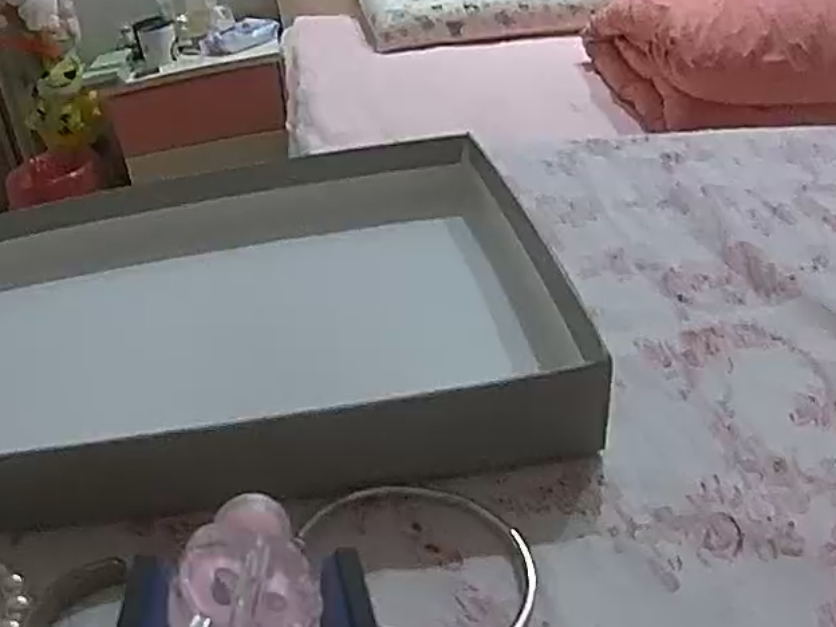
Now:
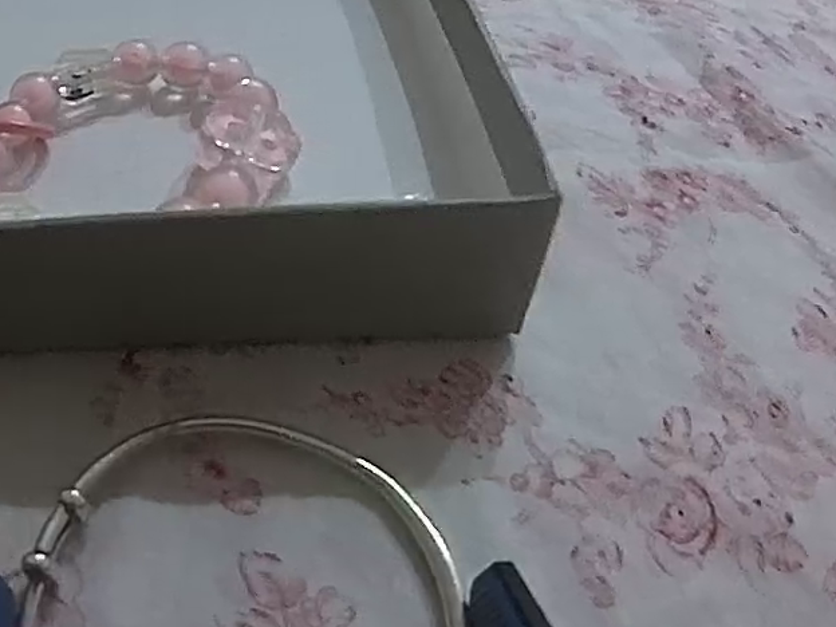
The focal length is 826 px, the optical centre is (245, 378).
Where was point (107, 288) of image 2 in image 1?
[357, 449]
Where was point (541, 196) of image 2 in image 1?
[601, 357]
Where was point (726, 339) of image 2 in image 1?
[741, 430]
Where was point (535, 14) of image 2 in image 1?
[596, 233]
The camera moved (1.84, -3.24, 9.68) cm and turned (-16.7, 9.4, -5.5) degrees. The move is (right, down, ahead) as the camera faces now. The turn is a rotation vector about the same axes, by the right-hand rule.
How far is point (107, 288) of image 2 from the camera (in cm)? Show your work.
Same point in image 1: (357, 449)
Lens distortion: small
Without the rotation = (357, 449) rotated by (16.7, -9.4, 5.5) degrees = (225, 210)
Parallax in x = 225 - 107 = 118 px
Pixels from centre = 225 - 245 = -20 px
Depth = (focal length * move right - pixels from centre * move ahead) / parallax = (826 * 1.84 - (-20) * 9.68) / 118 = (1519.84 - (-193.6)) / 118 = 1713.44 / 118 = 14.5 cm
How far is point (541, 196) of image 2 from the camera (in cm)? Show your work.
Same point in image 1: (601, 357)
Lens distortion: too large to triangulate
Depth by eye ~ 13.0 cm
